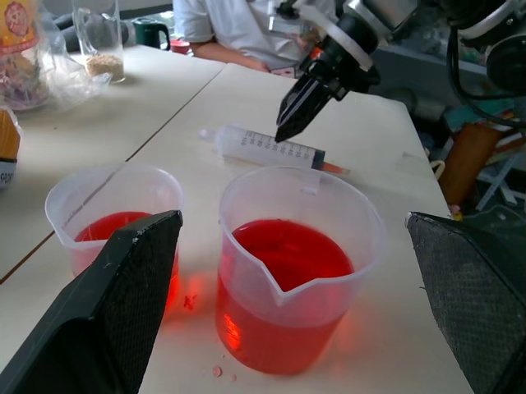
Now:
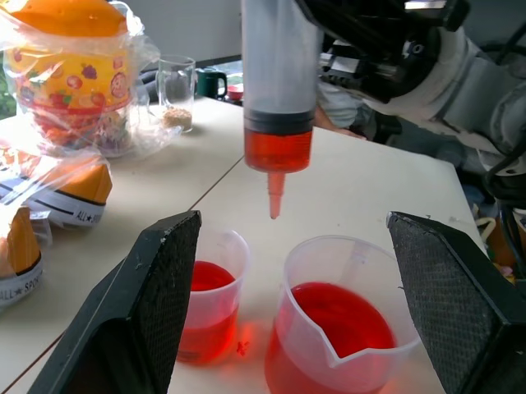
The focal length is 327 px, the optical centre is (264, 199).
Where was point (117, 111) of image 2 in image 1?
[22, 54]
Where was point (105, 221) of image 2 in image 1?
[20, 180]
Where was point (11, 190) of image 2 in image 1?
out of view
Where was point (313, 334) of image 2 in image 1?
[256, 272]
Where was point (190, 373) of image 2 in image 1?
hidden
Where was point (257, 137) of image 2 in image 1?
moved
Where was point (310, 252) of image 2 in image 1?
[254, 187]
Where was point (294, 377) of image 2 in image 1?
[244, 323]
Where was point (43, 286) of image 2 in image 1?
out of view
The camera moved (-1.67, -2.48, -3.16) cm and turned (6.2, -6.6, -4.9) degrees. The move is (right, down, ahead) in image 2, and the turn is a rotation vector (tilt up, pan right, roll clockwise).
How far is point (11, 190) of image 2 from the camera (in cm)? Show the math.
In image 1: out of view, so can't triangulate
Depth ≈ 28.2 cm
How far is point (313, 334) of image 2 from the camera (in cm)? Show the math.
In image 1: (256, 272)
Lens distortion: small
With the camera's turn undone = (256, 272) rotated by (-6.2, 6.6, 4.9) degrees = (286, 311)
Shift in x = 286 - 313 = -27 px
Pixels from centre = 286 - 264 = 22 px
Depth = (focal length * move right - pixels from centre * move ahead) / shift = (327 * (-1.67) - 22 * (-3.16)) / (-27) = (-546.09 - (-69.52)) / (-27) = -476.57 / (-27) = 17.7 cm
